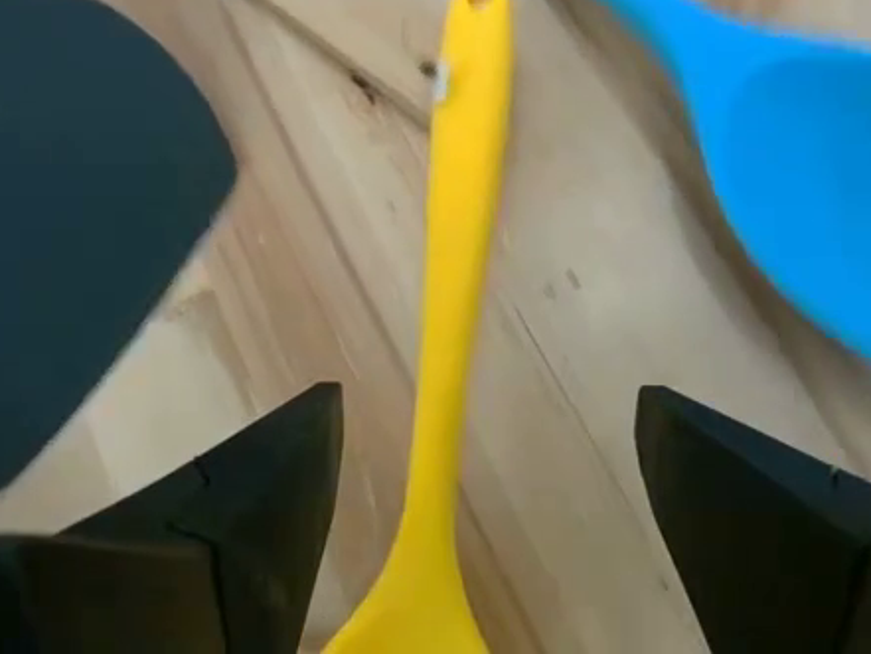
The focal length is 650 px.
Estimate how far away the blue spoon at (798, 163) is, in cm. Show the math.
Actual span: about 5.1 cm
Edges: (750, 255), (860, 47)
Span in pixels = sqrt((860 - 750)^2 + (255 - 47)^2) = 235 px
Depth = focal length * actual span / span in pixels = 650 * 5.1 / 235 = 14.1 cm
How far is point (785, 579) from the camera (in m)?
0.07
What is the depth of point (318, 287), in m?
0.16
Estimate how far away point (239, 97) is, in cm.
17.4
